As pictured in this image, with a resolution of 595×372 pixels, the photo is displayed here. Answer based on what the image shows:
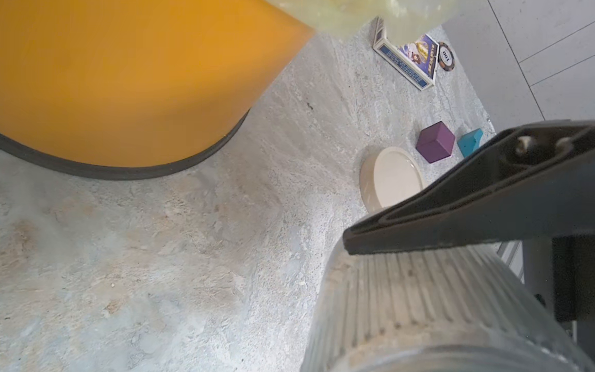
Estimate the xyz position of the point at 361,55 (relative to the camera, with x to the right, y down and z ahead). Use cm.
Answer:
(7.0, -13.3, 38.9)

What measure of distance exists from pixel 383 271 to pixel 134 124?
133mm

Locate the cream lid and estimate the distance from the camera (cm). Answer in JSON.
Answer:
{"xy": [393, 177], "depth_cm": 35.8}

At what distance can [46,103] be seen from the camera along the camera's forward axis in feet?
0.502

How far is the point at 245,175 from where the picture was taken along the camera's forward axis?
0.912 ft

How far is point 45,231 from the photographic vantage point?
20.0 cm

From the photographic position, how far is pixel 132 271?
0.719ft

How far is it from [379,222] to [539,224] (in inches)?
1.80

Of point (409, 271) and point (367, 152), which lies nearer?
point (409, 271)

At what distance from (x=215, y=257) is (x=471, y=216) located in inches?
7.57

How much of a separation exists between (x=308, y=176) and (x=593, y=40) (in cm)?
43.9

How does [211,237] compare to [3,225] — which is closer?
[3,225]

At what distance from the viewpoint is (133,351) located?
0.208 metres

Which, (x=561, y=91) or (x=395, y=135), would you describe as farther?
(x=561, y=91)

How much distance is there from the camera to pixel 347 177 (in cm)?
33.8

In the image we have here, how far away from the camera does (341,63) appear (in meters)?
0.370

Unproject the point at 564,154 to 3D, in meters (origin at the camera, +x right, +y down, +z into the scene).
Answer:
(0.073, -0.008, 0.094)

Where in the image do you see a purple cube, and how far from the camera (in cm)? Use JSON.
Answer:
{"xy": [435, 143], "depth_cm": 40.2}

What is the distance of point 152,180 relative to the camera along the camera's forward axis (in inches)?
9.41
